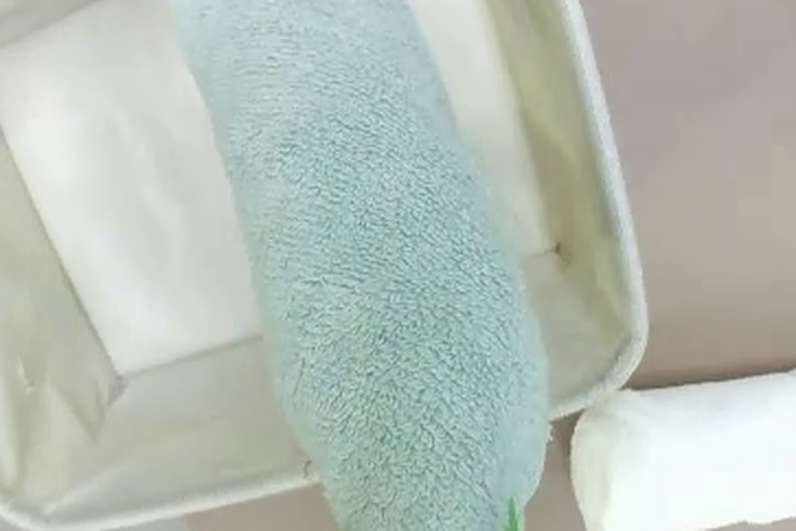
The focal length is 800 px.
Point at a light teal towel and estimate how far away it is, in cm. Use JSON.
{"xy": [406, 352], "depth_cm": 13.2}
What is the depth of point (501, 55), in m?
0.360
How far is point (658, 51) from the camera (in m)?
0.360
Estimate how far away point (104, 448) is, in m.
0.380
